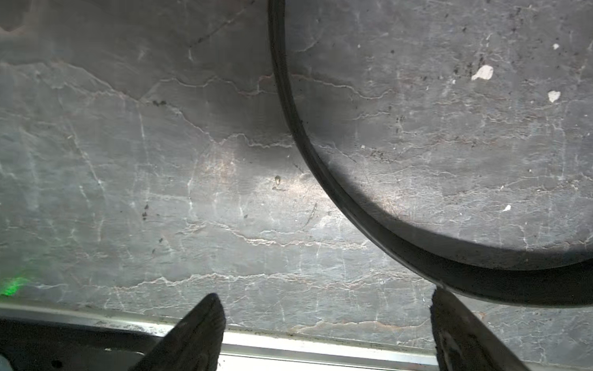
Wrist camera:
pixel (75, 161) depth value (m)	0.147
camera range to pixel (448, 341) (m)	0.080
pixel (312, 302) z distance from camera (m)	0.185
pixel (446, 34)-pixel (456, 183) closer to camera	pixel (446, 34)
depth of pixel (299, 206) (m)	0.160
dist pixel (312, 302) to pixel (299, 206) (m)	0.068
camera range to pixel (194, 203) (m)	0.157
